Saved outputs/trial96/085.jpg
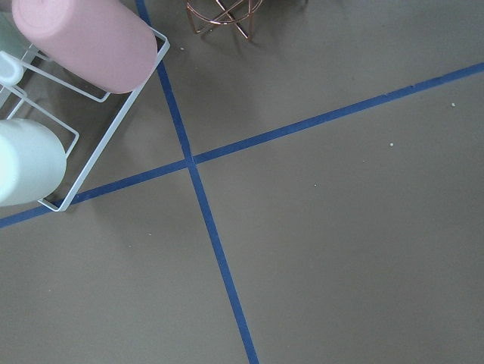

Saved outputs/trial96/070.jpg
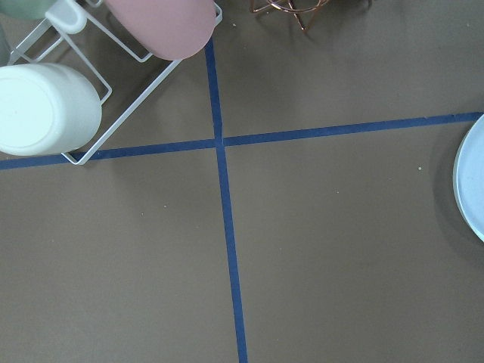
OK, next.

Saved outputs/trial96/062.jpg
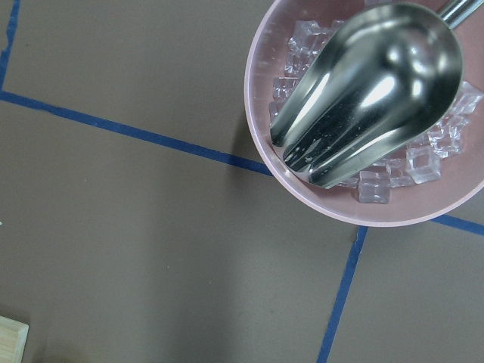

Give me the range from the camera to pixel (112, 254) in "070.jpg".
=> Pixel (112, 254) in "070.jpg" appears at a camera distance of 14.9 inches.
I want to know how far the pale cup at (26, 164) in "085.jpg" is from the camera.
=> The pale cup at (26, 164) in "085.jpg" appears at a camera distance of 10.7 inches.
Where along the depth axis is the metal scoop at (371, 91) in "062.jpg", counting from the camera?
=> The metal scoop at (371, 91) in "062.jpg" sits 10.5 inches from the camera.
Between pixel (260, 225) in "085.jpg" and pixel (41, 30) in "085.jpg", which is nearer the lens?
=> Comparing pixel (41, 30) in "085.jpg" and pixel (260, 225) in "085.jpg", the smaller distance from the camera belongs to pixel (41, 30) in "085.jpg".
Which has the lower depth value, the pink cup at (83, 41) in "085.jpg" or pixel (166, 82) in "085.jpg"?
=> Of the pink cup at (83, 41) in "085.jpg" and pixel (166, 82) in "085.jpg", the shallower in depth is the pink cup at (83, 41) in "085.jpg".
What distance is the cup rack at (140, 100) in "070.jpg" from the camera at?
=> The camera depth at the cup rack at (140, 100) in "070.jpg" is 14.8 inches.
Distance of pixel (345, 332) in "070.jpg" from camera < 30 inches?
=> yep
